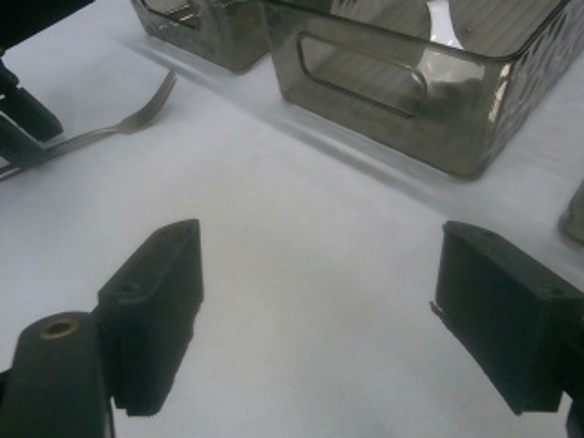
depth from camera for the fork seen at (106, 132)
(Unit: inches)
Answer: Roughly 12.1 in.
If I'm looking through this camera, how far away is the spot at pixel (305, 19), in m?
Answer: Roughly 0.213 m.
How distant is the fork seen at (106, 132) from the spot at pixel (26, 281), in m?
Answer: Roughly 0.129 m.
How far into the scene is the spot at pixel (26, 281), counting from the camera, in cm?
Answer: Roughly 23.5 cm.
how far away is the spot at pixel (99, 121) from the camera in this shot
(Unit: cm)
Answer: Roughly 31.7 cm.
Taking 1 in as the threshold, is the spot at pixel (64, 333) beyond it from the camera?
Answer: Yes.
